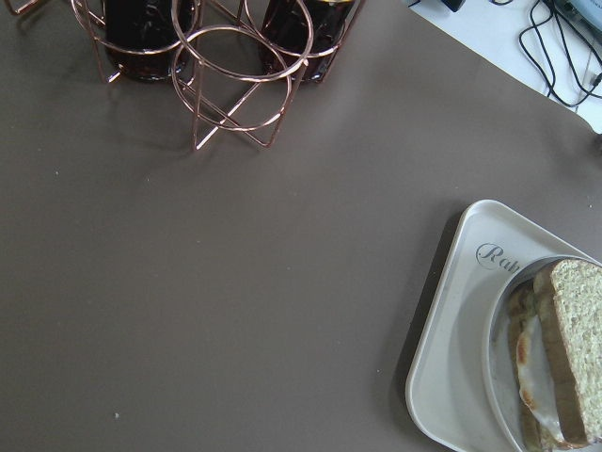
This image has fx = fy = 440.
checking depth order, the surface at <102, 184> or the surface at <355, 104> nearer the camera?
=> That's the surface at <102, 184>.
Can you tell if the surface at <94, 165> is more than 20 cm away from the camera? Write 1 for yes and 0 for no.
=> 1
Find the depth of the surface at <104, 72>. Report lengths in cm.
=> About 35.6 cm.
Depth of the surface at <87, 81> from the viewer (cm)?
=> Around 35.0 cm.
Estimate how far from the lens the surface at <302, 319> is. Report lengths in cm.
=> About 34.3 cm from the camera.
